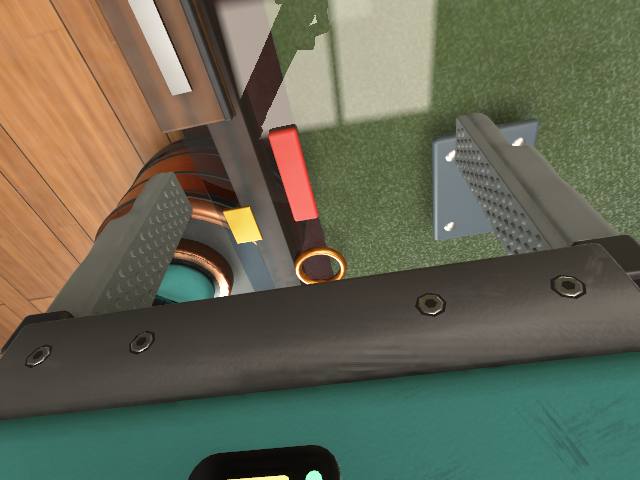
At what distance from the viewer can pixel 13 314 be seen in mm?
1863

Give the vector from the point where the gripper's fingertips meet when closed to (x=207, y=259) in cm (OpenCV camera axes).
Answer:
(-28.6, 7.9, 80.6)

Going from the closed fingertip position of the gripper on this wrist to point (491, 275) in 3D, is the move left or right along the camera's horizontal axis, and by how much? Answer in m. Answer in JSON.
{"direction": "right", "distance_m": 0.031}

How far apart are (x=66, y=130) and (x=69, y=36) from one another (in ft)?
1.019

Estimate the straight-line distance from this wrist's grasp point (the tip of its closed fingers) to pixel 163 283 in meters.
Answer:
0.871

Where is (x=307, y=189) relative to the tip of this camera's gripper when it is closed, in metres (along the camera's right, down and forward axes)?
(-0.013, -0.035, 0.326)

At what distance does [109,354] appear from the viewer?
0.215ft

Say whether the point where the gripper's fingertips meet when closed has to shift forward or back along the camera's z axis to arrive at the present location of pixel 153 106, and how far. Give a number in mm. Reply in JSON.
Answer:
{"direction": "forward", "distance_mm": 255}

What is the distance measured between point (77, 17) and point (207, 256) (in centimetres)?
76.7

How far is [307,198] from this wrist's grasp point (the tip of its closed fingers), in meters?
0.336

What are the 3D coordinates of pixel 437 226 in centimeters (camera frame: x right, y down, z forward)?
(16.2, -1.9, 51.4)

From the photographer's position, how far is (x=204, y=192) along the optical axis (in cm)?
95.0

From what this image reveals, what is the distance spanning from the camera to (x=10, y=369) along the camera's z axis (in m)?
0.068

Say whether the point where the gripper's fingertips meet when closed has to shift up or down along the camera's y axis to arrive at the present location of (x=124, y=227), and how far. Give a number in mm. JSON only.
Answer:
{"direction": "down", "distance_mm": 25}

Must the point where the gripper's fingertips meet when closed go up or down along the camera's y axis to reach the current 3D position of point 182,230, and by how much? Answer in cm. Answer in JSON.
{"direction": "down", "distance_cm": 2.6}

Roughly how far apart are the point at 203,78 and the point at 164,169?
734 millimetres

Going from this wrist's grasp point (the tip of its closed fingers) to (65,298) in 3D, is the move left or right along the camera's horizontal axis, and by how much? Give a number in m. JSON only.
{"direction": "left", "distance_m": 0.066}

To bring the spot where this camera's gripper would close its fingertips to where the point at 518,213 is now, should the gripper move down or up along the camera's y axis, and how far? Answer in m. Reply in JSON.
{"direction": "down", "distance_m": 0.023}

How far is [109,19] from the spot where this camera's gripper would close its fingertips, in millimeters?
333

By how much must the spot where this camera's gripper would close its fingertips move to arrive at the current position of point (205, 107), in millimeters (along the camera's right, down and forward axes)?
(-122, -115, 257)
